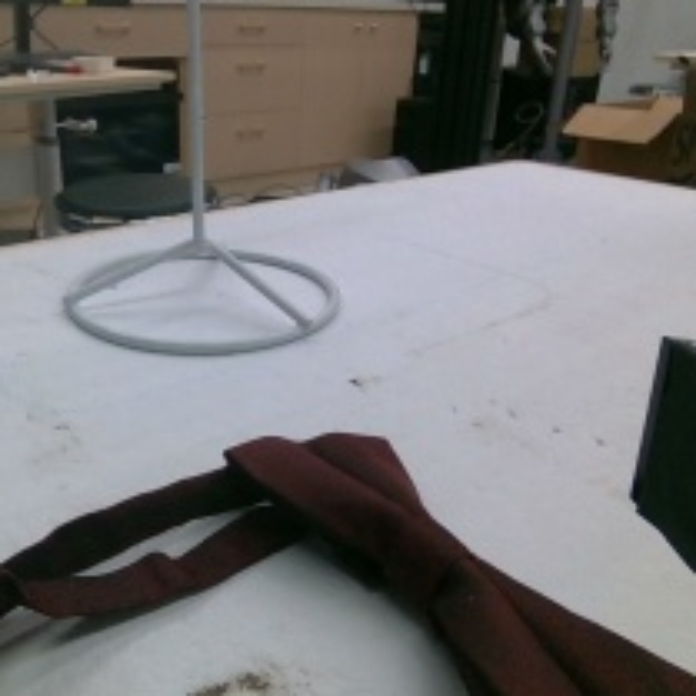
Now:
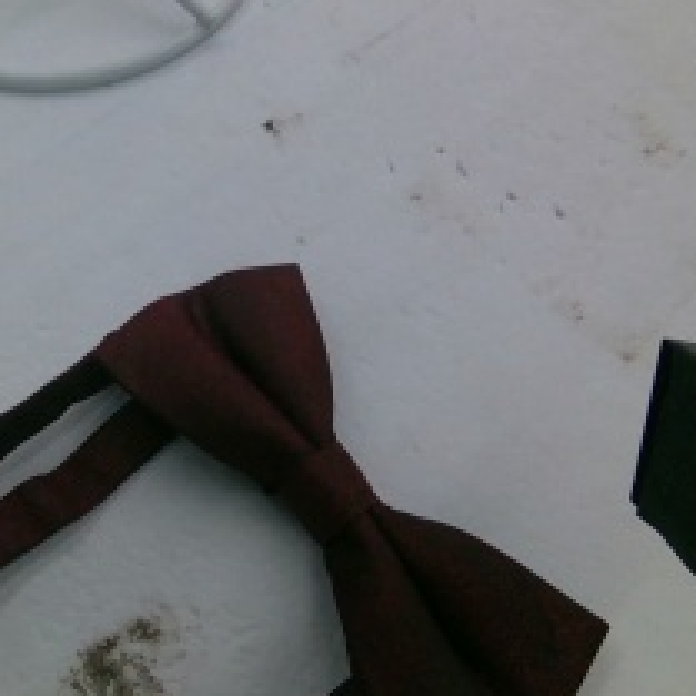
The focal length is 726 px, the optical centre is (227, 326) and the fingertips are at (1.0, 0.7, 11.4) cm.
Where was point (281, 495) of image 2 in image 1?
[384, 583]
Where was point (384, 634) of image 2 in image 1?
[500, 648]
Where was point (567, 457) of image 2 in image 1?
[649, 589]
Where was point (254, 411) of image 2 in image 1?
[360, 490]
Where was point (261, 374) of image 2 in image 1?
[364, 481]
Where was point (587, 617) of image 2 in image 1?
out of view
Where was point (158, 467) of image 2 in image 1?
[269, 565]
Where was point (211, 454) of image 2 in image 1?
[319, 552]
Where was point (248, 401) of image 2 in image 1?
[355, 488]
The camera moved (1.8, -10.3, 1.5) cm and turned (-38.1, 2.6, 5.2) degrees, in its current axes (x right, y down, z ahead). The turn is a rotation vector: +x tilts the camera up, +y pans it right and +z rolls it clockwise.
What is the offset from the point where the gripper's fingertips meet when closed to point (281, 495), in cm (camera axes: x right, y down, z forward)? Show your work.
Match in image 1: (384, 583)
Lens distortion: small
With the camera's turn undone = (384, 583) rotated by (38.1, -2.6, -5.2) degrees = (349, 68)
Parallax in y = 68 - 495 = -427 px
Pixels from centre = 68 - 326 = -258 px
Depth = (focal length · move down - pixels from centre · move ahead) / parallax = (726 · (-10.3) - (-258) · 1.5) / (-427) = (-7477.8 - (-387)) / (-427) = -7090.8 / (-427) = 16.6 cm
Right of the camera = (x - centre x) · depth / focal length = (281 - 227) · 16.6 / 726 = 1.2 cm
Down from the camera = (y - centre y) · depth / focal length = (495 - 326) · 16.6 / 726 = 3.9 cm
Offset = (right, down, depth) - fingertips = (1.2, 3.9, 16.6) - (1.0, 0.7, 11.4) = (0.2, 3.2, 5.2) cm
Would closing now pinch that exact spot? no
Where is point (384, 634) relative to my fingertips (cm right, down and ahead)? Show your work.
Match in image 1: (500, 648)
Lens distortion: small
With the camera's turn undone = (500, 648) rotated by (38.1, -2.6, -5.2) degrees = (455, 119)
Parallax in y = 119 - 634 = -515 px
Pixels from centre = 119 - 326 = -207 px
Depth = (focal length · move down - pixels from centre · move ahead) / parallax = (726 · (-10.3) - (-207) · 1.5) / (-515) = (-7477.8 - (-310.5)) / (-515) = -7167.3 / (-515) = 13.9 cm
Right of the camera = (x - centre x) · depth / focal length = (384 - 227) · 13.9 / 726 = 3.0 cm
Down from the camera = (y - centre y) · depth / focal length = (634 - 326) · 13.9 / 726 = 5.9 cm
Offset = (right, down, depth) - fingertips = (3.0, 5.9, 13.9) - (1.0, 0.7, 11.4) = (2.0, 5.2, 2.5) cm
Would closing now pinch that exact spot? no
